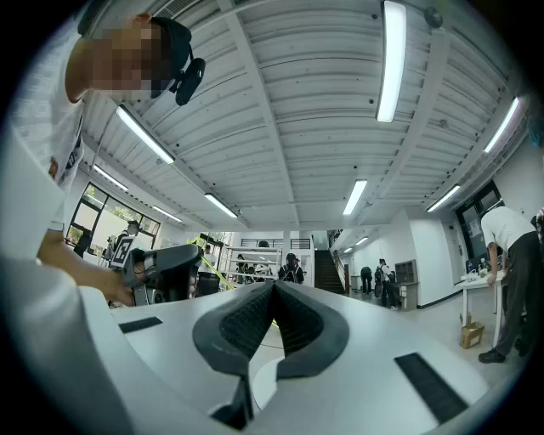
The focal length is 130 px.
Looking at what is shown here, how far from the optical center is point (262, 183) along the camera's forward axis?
2.642m

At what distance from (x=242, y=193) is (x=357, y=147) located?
251.9 cm

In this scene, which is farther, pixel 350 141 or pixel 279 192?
pixel 279 192

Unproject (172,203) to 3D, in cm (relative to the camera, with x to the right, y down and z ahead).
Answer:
(-333.2, -45.4, 353.8)

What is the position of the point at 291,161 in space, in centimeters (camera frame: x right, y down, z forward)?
(29.4, -96.6, 211.7)

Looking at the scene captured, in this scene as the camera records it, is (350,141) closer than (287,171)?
Yes

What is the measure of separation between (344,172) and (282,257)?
312.3 cm

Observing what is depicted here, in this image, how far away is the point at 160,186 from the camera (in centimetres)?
281.9

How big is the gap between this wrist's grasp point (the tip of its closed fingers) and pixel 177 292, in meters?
0.205

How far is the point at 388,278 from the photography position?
8.990ft

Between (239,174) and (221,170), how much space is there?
36.7cm

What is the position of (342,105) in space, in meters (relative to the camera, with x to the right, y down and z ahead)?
(0.850, -1.383, 1.175)

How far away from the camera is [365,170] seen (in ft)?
6.650

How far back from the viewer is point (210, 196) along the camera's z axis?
2531 mm

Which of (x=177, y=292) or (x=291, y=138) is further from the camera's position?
(x=291, y=138)

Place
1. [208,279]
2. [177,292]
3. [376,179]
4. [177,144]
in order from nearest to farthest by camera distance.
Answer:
[177,292] < [177,144] < [376,179] < [208,279]

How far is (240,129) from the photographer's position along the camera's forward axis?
1.610m

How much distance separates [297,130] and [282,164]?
21.63 inches

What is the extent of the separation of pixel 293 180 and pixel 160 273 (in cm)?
259.2

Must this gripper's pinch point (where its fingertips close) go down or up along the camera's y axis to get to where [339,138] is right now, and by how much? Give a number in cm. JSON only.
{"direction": "up", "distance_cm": 121.5}

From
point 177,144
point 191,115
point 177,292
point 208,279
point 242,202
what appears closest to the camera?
point 177,292

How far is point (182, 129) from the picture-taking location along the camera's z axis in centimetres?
153.9

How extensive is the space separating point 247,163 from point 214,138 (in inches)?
27.65

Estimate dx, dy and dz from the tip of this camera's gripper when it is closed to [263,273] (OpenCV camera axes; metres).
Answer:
(-0.297, 1.598, 3.504)

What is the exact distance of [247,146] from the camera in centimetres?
187.7

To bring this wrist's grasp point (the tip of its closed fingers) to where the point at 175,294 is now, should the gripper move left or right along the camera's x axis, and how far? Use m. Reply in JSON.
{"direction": "left", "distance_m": 0.173}

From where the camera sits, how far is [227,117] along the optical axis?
4.740ft
